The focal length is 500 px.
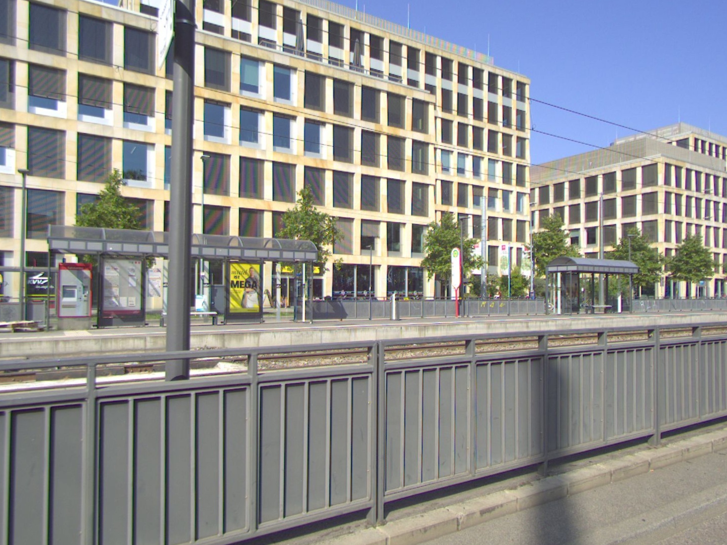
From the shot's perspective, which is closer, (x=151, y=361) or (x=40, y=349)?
(x=151, y=361)

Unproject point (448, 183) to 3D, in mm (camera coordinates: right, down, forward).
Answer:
(10535, -10853, 63745)

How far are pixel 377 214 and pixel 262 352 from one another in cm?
3327

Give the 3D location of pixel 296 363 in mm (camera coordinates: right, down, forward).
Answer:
(-1352, 1734, 9741)

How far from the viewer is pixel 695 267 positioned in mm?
59744

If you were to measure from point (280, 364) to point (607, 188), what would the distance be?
7700cm

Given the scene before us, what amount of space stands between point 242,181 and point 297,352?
90.2ft

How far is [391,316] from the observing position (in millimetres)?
19032

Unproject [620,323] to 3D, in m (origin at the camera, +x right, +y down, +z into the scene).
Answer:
(11.04, 2.10, 22.26)

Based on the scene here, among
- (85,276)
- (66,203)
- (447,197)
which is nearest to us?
(85,276)

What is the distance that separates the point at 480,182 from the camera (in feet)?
219

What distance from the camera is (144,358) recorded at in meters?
9.73

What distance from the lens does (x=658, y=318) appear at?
25707 mm

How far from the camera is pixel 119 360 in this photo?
9414 mm

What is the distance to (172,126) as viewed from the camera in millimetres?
2217

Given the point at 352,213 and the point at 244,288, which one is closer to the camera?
the point at 244,288

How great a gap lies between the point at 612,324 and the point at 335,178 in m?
25.6

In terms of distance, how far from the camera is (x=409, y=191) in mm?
45962

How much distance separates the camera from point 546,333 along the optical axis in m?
17.0

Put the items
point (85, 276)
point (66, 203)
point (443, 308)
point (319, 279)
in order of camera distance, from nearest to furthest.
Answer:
point (85, 276)
point (443, 308)
point (66, 203)
point (319, 279)

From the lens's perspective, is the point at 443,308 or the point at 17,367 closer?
the point at 17,367

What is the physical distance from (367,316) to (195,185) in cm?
2127

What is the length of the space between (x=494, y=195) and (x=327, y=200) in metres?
34.5
